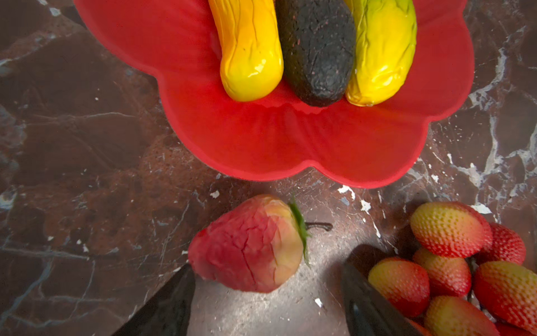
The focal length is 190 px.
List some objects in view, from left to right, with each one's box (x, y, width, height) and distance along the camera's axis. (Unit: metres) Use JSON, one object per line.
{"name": "red plastic bowl", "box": [75, 0, 399, 188], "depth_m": 0.128}
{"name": "red artificial strawberry", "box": [188, 195, 119, 98], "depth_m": 0.096}
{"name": "yellow artificial fruit", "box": [209, 0, 75, 102], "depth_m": 0.111}
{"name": "black avocado", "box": [275, 0, 81, 107], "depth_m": 0.114}
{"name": "yellow artificial fruit", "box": [345, 0, 72, 106], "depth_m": 0.121}
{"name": "red artificial strawberry", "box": [368, 258, 61, 59], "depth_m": 0.130}
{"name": "red artificial strawberry", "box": [410, 202, 76, 56], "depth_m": 0.122}
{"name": "red artificial strawberry", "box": [413, 248, 59, 49], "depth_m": 0.136}
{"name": "red artificial strawberry", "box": [425, 296, 75, 40], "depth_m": 0.117}
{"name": "red artificial strawberry", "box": [453, 202, 40, 47], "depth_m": 0.141}

